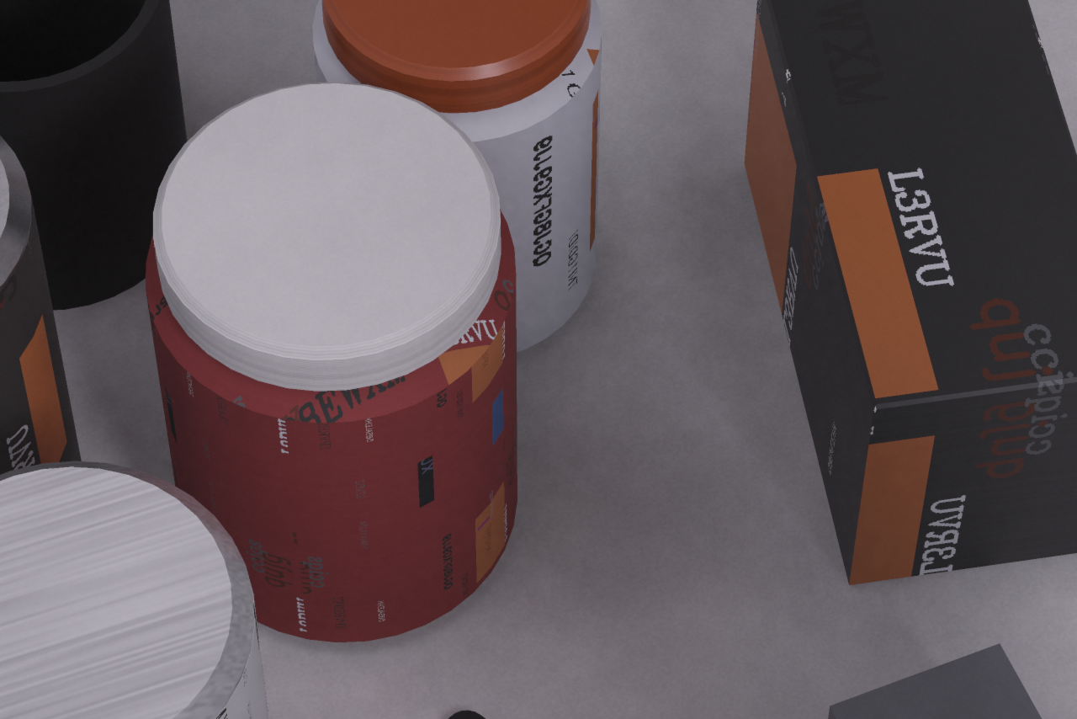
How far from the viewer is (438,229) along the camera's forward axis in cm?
73.8

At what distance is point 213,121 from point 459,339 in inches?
2.78

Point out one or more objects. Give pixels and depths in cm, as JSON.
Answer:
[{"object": "jar", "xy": [340, 354], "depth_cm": 72.2}]

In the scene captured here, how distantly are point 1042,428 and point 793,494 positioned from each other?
7.8 centimetres

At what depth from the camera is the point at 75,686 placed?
68.3 cm

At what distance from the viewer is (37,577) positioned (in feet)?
2.285

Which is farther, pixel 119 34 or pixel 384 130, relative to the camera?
pixel 119 34

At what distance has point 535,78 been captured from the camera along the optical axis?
0.778 metres

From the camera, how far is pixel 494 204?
743 mm

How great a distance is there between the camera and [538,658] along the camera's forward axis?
81.3cm

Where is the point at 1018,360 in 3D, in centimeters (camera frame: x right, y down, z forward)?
(10.3, 0.0, 77.0)

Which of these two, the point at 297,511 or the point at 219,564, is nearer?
the point at 219,564

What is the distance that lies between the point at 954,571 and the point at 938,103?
108mm

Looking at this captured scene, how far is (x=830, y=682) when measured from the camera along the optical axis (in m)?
0.809

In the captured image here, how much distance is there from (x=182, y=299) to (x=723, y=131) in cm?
21.1

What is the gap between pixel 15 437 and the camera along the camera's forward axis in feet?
2.508

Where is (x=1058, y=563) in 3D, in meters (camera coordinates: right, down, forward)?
(0.120, 0.047, 0.827)

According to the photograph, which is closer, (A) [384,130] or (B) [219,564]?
(B) [219,564]
